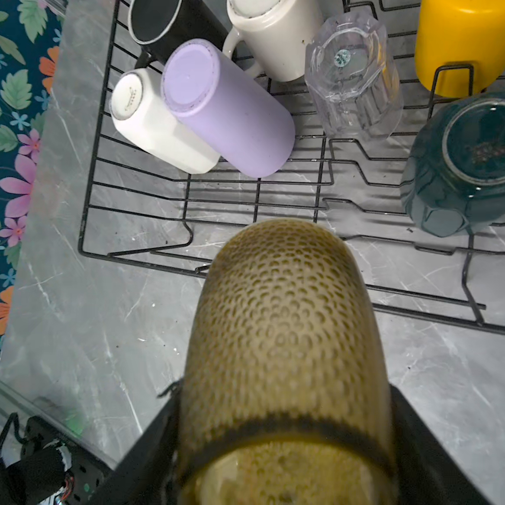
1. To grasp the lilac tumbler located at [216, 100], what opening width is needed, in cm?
I'd estimate 6.6cm.
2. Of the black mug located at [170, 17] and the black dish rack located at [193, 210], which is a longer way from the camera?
The black dish rack is further away.
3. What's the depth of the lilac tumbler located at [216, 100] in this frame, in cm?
Roughly 22.7cm.
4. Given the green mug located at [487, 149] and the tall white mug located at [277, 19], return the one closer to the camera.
The green mug is closer.
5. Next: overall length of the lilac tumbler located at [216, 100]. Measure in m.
0.141m.
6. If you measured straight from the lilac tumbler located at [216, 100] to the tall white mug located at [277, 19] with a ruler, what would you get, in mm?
They're about 102mm apart.
